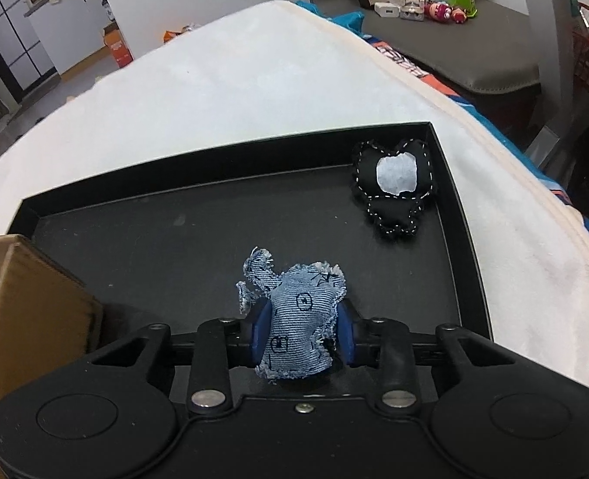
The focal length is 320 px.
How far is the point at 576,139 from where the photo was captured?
40.1 centimetres

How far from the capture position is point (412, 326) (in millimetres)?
156

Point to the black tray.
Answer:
(465, 219)

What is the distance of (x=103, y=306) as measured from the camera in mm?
198

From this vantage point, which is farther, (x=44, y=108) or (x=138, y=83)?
(x=44, y=108)

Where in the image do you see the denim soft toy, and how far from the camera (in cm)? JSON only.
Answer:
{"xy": [295, 323], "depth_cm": 12.5}

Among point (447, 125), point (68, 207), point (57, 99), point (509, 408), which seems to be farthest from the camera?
point (57, 99)

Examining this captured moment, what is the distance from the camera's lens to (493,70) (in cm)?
29.4

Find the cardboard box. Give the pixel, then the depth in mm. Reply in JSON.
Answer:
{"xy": [30, 310], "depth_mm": 123}

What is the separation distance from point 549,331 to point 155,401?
184 mm

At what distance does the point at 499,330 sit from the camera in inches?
5.60

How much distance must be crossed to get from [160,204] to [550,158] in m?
0.550

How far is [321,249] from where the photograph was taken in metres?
0.186

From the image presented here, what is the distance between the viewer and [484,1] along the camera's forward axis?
17.95 inches

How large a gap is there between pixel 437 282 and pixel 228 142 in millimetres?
197

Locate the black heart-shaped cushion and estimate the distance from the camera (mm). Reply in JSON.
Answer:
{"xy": [393, 188], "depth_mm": 179}

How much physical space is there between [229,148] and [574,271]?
0.232 metres

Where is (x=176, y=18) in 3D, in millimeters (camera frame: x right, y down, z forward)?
(-493, -893, 1037)

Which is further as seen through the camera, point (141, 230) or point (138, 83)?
point (138, 83)

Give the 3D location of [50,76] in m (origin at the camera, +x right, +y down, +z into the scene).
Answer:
(-2.130, -1.371, 1.944)

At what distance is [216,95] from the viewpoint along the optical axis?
0.310 meters
